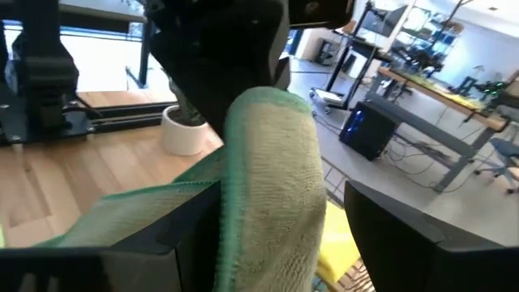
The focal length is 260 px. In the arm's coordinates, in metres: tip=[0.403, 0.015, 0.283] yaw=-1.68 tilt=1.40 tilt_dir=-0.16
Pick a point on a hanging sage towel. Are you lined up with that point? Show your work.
Hanging sage towel: at (272, 178)
Going straight down, the gripper lands: below the picture
Gap right in the picture ~ -0.013 m
Gap up in the picture ~ -0.012 m, ignoring height (the point only appears above the landing spot because of the viewpoint)
Picture right, in the arm's axes = (cos(yaw), sin(yaw)) = (cos(-1.68), sin(-1.68)) = (-0.109, -0.994)
Picture up, in the arm's axes = (-sin(yaw), cos(yaw)) = (0.994, -0.109)
Move = gap right * picture right + gap up * picture up = -0.013 * (-0.109, -0.994) + (-0.012) * (0.994, -0.109) = (-0.011, 0.014) m
Goal = tip + move = (0.403, 0.015) + (-0.011, 0.014) = (0.392, 0.029) m
Distance to move = sqrt((-0.011)**2 + 0.014**2) = 0.018 m
Lined up (within 0.02 m)? 0.018 < 0.02, so yes
